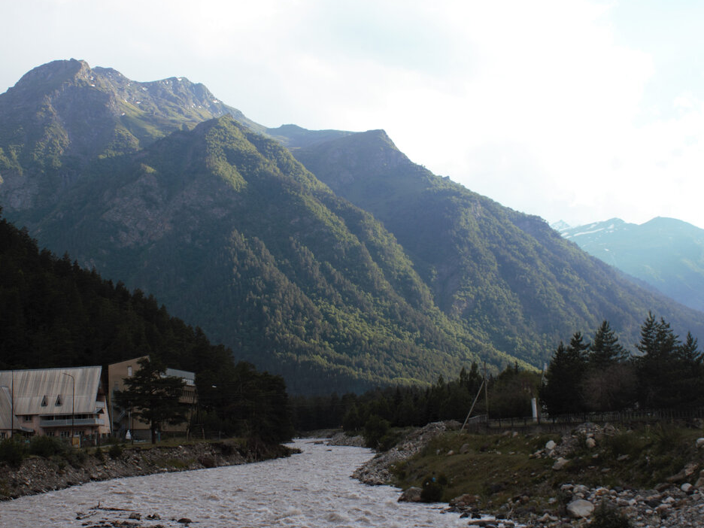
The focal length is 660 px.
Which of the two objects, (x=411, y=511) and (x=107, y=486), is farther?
(x=107, y=486)

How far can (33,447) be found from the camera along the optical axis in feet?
205

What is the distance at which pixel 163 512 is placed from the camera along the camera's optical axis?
42457mm

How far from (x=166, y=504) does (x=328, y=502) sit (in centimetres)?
1173

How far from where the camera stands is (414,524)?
3673 cm

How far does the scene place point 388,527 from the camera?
3617cm

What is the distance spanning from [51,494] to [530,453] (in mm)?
38316

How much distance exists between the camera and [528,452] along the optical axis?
49.2m

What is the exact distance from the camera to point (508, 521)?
116 feet

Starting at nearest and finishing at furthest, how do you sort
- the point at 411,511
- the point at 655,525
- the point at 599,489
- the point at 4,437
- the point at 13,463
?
the point at 655,525
the point at 599,489
the point at 411,511
the point at 13,463
the point at 4,437

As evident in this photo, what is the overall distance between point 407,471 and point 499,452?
1166 centimetres

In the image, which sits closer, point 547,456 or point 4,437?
point 547,456

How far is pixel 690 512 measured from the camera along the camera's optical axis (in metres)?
27.9

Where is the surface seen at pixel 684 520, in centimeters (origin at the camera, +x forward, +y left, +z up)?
(2734, -1356, -1051)

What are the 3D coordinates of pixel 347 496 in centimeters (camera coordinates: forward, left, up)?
(5116, 40, -1819)

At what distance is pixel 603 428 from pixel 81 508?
36292 mm

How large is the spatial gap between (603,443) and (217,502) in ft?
88.7

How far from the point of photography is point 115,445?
75381 mm

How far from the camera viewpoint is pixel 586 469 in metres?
39.0

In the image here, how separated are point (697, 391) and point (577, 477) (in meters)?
46.9

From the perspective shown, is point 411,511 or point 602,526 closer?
point 602,526

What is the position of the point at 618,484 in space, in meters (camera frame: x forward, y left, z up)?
(35.24, -14.08, -11.68)

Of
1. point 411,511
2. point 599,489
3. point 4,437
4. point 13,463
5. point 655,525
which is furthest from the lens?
point 4,437
